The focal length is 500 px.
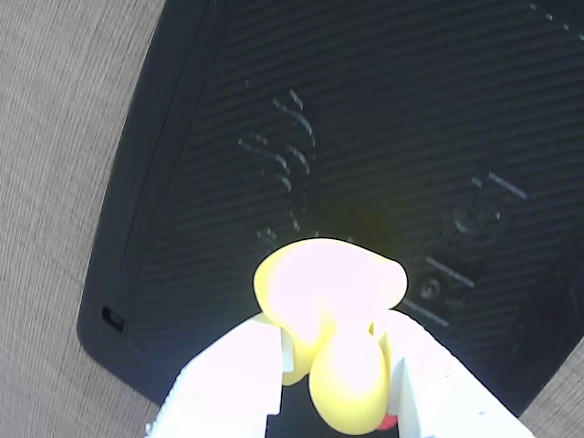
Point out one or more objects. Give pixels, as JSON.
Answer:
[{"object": "tiny yellow duck", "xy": [332, 310]}]

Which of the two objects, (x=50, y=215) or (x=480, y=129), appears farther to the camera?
(x=50, y=215)

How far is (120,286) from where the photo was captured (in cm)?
14.5

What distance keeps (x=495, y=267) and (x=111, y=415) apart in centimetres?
16.9

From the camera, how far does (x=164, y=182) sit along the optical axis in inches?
4.99

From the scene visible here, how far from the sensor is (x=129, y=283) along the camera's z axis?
0.144m

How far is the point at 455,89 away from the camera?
10.0 cm

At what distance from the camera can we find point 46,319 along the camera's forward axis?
0.174 m

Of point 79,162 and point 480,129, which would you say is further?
point 79,162

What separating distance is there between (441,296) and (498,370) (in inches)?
1.11

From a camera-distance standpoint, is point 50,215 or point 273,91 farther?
point 50,215

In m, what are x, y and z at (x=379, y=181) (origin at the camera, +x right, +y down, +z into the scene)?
(0.011, -0.008, 0.110)

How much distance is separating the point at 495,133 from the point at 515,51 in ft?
0.062

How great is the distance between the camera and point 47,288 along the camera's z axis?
167mm

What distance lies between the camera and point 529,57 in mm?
93

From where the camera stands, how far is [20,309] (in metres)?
0.179

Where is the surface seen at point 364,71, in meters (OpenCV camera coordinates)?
(0.008, -0.031, 0.104)
